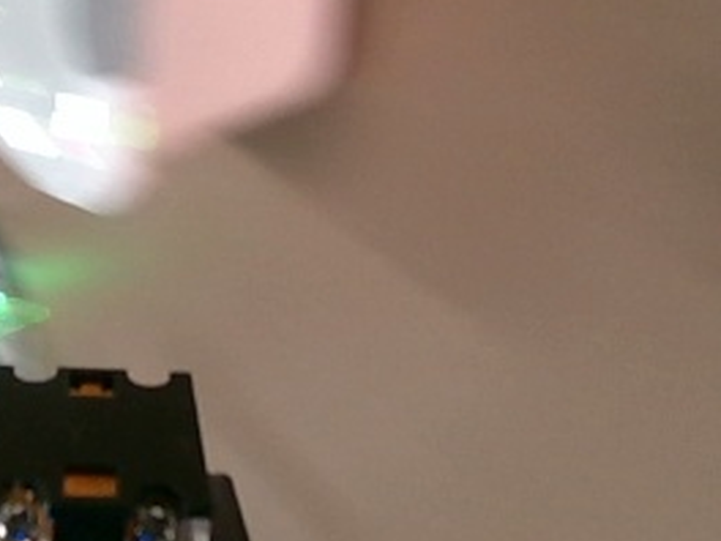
1. I need the depth offset of the spot at pixel (91,285) relative to the spot at pixel (462,315), please. [cm] A rough figure will do.
about 33 centimetres
2. How far does the camera sit from the spot at pixel (184,154) (cm)? A rough figure will do.
about 67 centimetres
3. Please give distance of the spot at pixel (288,184) from the spot at pixel (643,520). [cm] A rough figure will do.
about 24 centimetres
4. Quick one: the spot at pixel (643,520) or the spot at pixel (288,184), which is farther out from the camera?
the spot at pixel (288,184)
